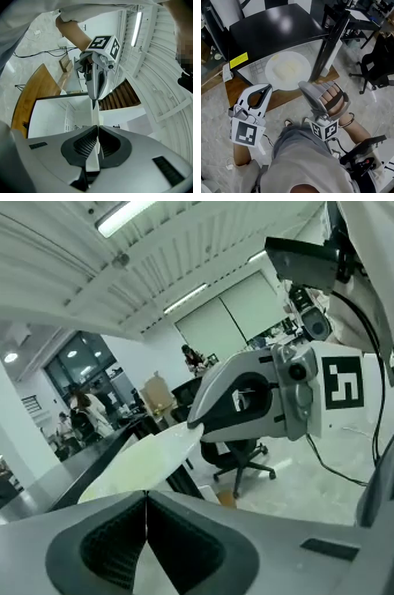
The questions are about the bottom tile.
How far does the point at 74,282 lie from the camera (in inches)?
62.38

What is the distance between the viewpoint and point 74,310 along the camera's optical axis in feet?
5.990

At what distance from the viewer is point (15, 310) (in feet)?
3.235

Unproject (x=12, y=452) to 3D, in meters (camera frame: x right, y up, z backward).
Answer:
(-1.005, -0.308, -0.588)

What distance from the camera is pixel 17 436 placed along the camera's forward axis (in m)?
0.618

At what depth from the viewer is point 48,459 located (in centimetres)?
75.3

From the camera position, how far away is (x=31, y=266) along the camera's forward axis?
0.938 meters

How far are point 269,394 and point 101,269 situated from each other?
258.6cm

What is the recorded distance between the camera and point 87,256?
1393 millimetres

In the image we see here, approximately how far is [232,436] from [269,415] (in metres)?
0.045

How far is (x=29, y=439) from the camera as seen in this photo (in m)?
0.685

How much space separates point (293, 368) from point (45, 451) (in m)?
1.197

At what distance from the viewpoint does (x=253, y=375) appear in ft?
0.614

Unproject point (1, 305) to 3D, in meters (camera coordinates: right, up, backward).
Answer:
(-1.616, 0.885, -0.805)

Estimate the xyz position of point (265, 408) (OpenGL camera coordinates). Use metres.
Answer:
(0.073, -0.011, -0.190)

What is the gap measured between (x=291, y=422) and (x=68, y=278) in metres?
2.477

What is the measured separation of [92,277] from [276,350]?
259.0cm
